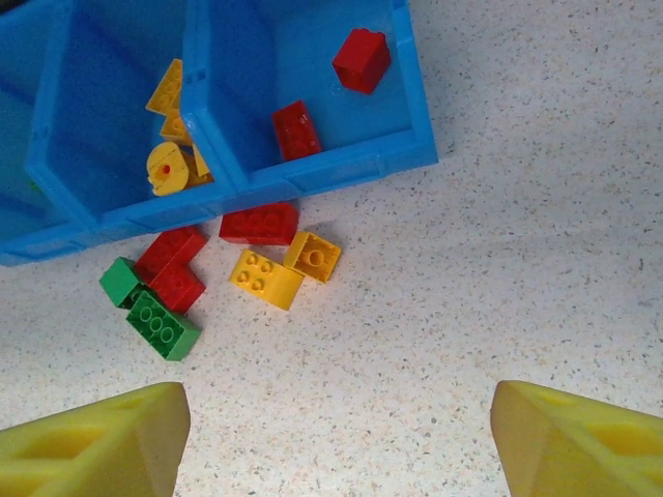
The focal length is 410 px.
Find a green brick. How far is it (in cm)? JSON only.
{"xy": [167, 330], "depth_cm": 34.8}
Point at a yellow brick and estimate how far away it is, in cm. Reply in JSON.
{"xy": [256, 274], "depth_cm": 33.1}
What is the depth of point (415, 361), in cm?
28.9
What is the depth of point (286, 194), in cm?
32.7
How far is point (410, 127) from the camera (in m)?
0.34
